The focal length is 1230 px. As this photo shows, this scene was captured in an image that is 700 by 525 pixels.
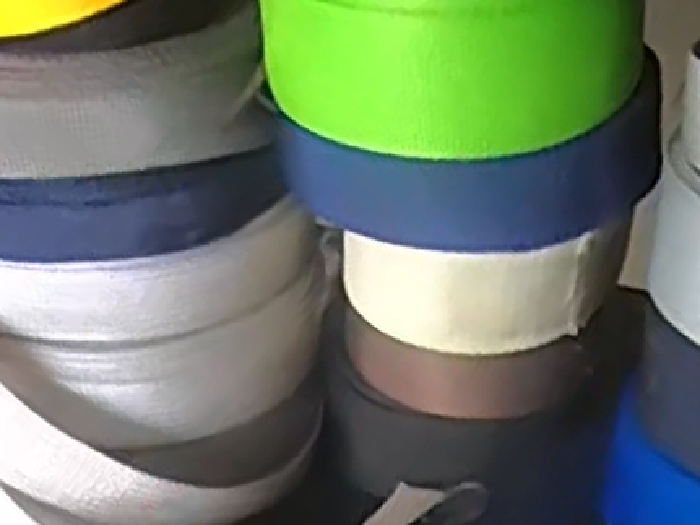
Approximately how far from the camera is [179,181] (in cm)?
34.7

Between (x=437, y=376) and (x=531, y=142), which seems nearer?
(x=531, y=142)

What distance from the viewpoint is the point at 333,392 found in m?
0.402

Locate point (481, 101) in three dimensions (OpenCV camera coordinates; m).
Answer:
(0.032, -0.039, 0.294)

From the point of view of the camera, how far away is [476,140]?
301 millimetres

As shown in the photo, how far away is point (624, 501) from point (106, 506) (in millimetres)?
147

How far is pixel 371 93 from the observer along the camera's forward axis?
306 mm

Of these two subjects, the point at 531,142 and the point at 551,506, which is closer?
the point at 531,142

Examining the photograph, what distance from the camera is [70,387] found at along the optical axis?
0.353m

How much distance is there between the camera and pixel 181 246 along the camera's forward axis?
35.3cm

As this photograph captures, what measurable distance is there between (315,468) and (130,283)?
0.310 feet

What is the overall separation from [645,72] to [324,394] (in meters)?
0.149

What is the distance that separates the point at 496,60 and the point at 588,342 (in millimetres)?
109

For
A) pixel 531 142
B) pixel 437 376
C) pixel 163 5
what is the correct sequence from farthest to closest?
pixel 437 376 → pixel 163 5 → pixel 531 142

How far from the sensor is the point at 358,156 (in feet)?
1.069

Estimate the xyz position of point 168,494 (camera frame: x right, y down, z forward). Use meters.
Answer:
(-0.053, 0.067, 0.357)

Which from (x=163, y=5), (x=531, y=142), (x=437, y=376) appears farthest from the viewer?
(x=437, y=376)

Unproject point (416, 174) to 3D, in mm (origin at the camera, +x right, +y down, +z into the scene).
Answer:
(17, -23, 318)

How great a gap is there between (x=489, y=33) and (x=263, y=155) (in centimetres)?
9.9

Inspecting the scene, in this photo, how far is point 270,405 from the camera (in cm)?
38.2

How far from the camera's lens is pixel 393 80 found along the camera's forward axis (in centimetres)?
29.8

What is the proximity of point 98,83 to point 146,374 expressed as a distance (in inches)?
3.39
